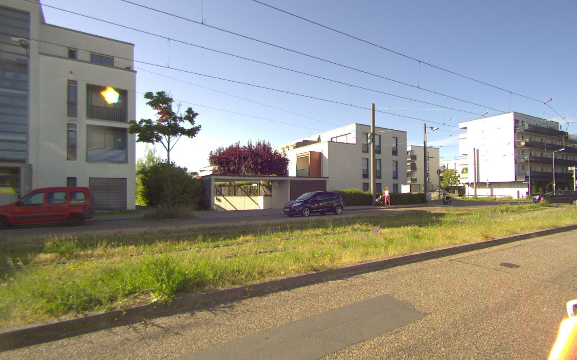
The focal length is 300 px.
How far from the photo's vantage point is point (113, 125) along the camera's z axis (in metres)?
22.4

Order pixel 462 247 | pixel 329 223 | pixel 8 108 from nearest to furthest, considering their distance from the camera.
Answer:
pixel 462 247 → pixel 329 223 → pixel 8 108

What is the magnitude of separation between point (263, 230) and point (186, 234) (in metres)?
2.47

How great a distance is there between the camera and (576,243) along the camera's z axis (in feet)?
25.0

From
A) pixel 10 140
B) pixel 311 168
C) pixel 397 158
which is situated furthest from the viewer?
pixel 397 158

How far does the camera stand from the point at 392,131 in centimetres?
3875

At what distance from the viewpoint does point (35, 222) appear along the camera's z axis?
13.4m

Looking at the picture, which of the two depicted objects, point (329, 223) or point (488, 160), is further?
point (488, 160)

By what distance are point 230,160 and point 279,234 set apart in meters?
25.7

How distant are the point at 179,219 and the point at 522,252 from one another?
42.1 feet

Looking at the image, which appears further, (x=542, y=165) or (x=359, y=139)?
(x=542, y=165)

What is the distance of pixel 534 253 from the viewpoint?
21.1ft

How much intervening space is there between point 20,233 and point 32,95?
46.2 feet

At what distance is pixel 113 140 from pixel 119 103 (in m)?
2.76

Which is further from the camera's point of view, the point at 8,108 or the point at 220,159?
the point at 220,159

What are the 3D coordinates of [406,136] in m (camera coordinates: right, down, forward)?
(15.86, -5.68, 40.63)

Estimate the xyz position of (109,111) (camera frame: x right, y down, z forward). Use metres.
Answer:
(-12.68, -4.66, 21.42)

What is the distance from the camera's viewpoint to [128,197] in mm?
21866

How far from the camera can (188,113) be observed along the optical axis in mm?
16418

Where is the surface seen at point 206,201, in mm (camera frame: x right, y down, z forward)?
(-6190, 1537, 22882)

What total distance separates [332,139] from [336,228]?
2337 cm

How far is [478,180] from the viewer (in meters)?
66.6

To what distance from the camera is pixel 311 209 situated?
56.7 ft
